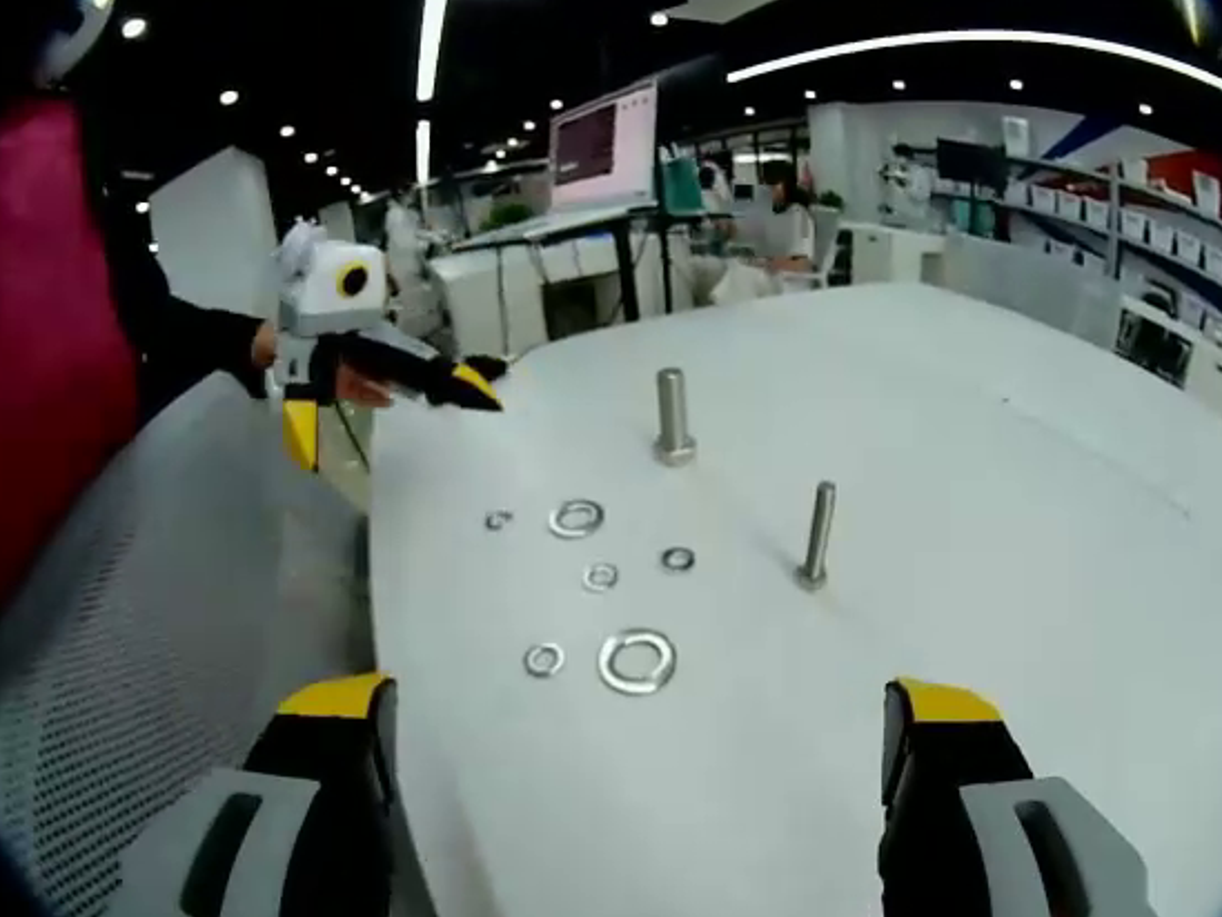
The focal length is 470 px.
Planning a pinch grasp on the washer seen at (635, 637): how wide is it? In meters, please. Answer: 0.034 m.
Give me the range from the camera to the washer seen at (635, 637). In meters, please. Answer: 0.215 m.
